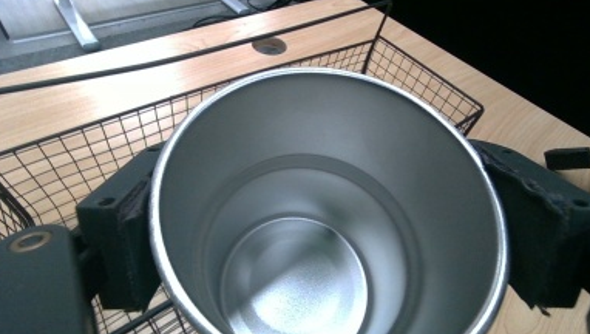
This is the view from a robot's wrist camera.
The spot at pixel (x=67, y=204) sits 0.28 m from the camera.
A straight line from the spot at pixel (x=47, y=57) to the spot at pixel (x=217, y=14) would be 0.77 m long.
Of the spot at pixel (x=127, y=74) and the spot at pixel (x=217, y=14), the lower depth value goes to the spot at pixel (x=127, y=74).
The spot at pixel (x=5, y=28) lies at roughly 1.32 m from the camera.
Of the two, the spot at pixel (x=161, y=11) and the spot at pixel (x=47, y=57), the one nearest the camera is the spot at pixel (x=47, y=57).
